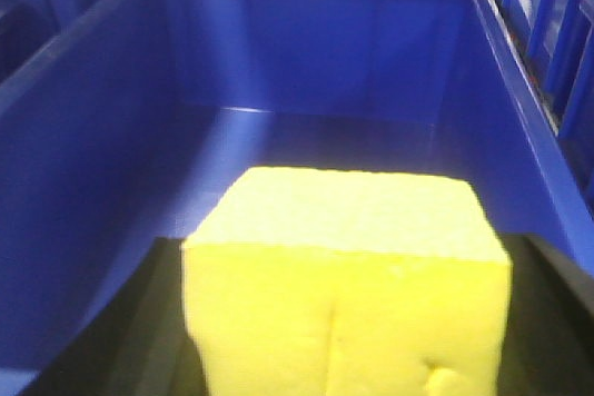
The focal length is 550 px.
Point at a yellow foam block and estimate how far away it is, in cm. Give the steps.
Location: (353, 288)
Edges: (184, 288), (508, 288)
Apparent size = 508 - 184 = 324 px
Physical size ≈ 4.6 cm
Depth = focal length * physical size / apparent size = 550 * 4.6 / 324 = 7.8 cm
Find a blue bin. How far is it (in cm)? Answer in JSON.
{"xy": [205, 73], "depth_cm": 63.6}
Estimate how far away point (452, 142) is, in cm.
57.8
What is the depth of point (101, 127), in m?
0.462
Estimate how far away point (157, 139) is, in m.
0.586
